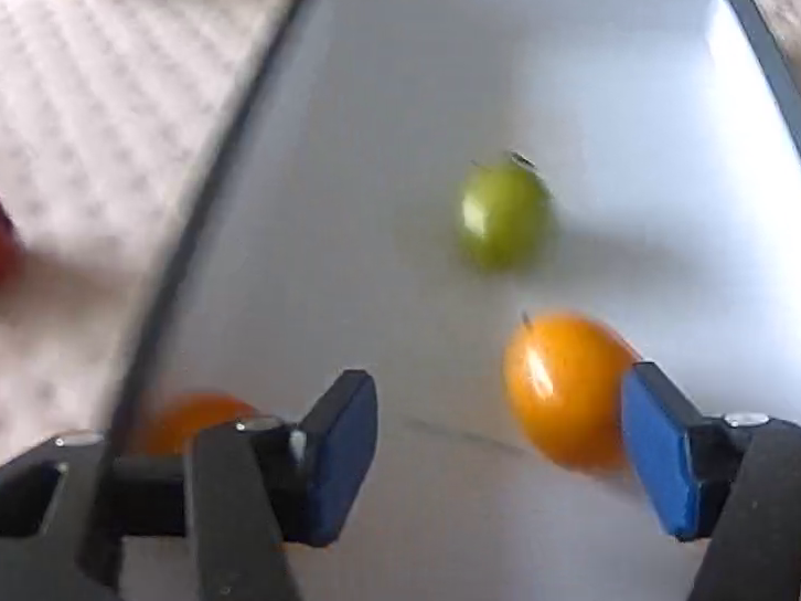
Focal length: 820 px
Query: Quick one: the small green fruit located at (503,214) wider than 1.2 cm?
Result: Yep.
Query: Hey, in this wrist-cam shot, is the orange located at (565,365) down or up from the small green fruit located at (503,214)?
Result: Down.
